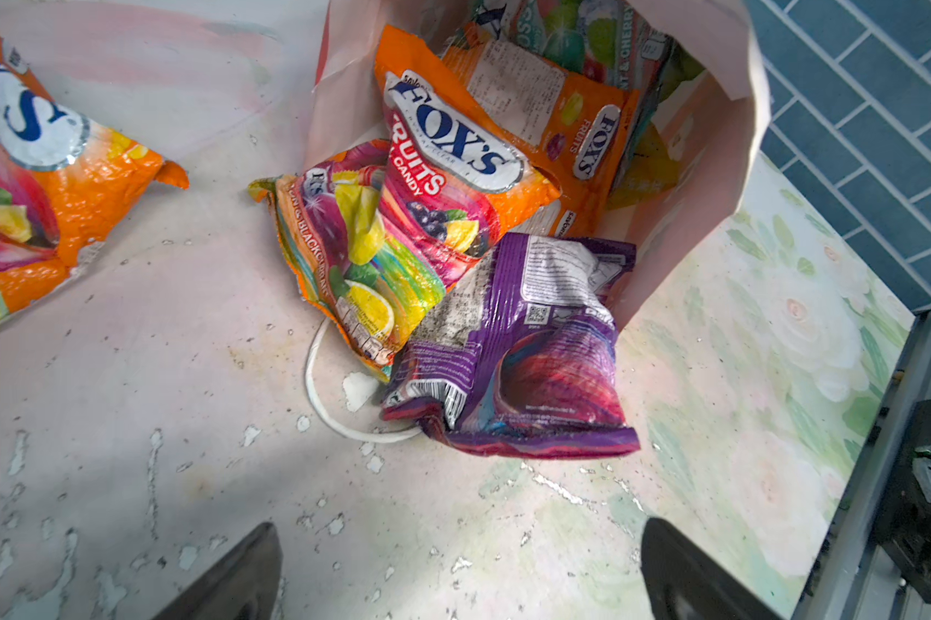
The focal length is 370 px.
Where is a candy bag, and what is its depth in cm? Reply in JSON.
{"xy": [504, 370], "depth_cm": 17.6}
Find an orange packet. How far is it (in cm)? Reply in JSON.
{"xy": [566, 117], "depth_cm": 24.3}
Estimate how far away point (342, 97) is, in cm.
20.9
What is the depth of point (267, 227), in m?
0.223
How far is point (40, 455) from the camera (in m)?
0.150
